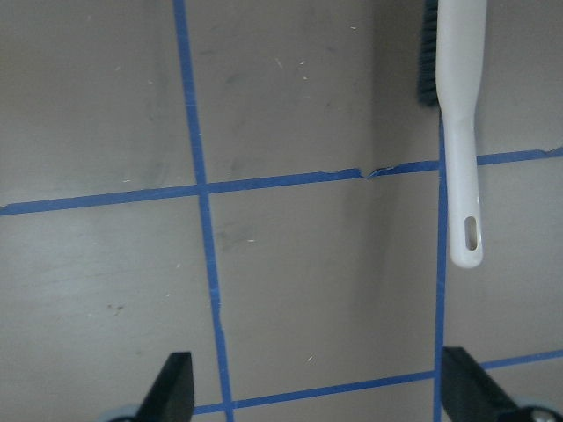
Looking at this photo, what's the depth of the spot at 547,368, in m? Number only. 0.487
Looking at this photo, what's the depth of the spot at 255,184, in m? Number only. 0.390
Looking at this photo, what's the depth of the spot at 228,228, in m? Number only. 0.397
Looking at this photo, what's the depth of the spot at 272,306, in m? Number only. 0.424
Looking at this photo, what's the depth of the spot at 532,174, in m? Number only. 0.421
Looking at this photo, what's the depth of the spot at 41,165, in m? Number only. 0.363
